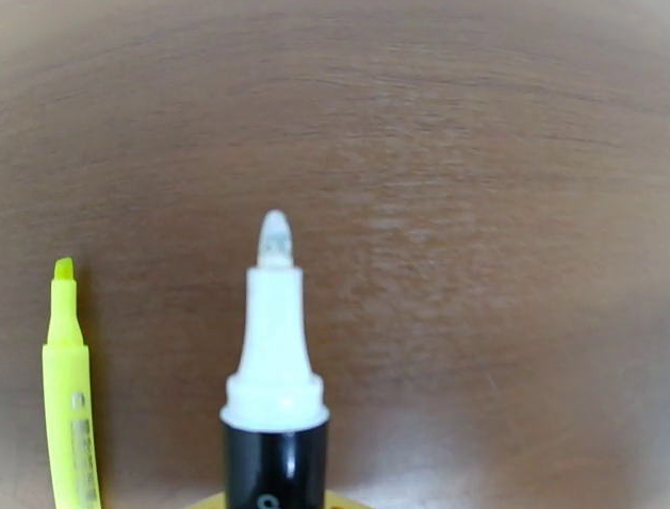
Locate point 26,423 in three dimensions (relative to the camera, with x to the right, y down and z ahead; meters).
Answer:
(-0.099, 0.054, 0.112)

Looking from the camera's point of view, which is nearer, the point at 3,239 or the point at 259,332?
the point at 259,332

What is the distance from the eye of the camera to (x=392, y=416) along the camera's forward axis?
0.124m

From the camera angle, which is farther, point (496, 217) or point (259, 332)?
point (496, 217)

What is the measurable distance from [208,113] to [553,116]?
12.1 cm

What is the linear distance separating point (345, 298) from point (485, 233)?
4.9cm

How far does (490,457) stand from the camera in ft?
0.412

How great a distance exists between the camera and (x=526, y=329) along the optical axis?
0.434ft

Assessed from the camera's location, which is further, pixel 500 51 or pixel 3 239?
pixel 500 51

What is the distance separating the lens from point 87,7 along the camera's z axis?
135mm

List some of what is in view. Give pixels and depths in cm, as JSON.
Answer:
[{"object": "black marker", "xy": [275, 476], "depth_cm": 5.2}, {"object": "yellow highlighter", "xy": [74, 422], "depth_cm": 10.3}, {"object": "table", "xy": [472, 158], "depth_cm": 13.8}]

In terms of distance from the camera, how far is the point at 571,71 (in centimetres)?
15.0

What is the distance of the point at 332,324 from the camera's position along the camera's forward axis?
127 mm

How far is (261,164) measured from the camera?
13.1 centimetres

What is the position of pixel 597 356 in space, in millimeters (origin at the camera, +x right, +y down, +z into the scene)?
(94, 33, 134)

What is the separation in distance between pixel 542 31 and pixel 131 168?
0.543 feet

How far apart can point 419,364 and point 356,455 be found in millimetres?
32

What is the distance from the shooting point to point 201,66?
0.134 m
